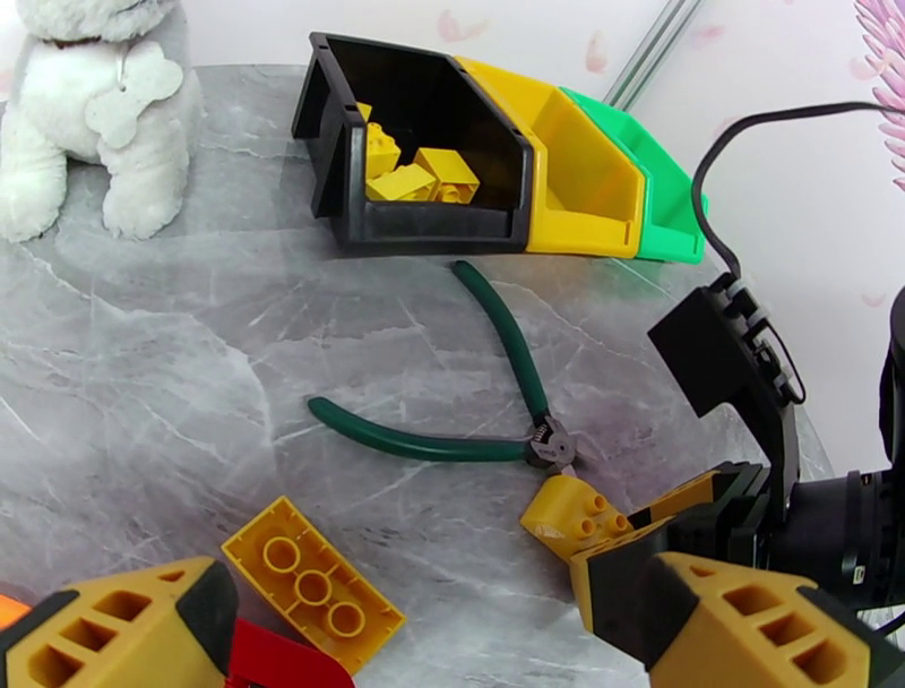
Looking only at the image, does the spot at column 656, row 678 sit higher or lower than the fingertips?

lower

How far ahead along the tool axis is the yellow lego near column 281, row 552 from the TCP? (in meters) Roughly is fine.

approx. 0.04m

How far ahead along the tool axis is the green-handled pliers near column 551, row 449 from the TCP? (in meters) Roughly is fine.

approx. 0.13m

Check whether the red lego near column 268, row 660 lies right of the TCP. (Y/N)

N

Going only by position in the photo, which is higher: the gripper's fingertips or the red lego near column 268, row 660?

the gripper's fingertips

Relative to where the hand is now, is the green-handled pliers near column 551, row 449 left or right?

right

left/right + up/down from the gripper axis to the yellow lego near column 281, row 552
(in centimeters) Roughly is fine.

left: 6cm, then down: 5cm

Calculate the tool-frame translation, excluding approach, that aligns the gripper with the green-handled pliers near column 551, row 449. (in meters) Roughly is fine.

right: 0.06m, then down: 0.07m

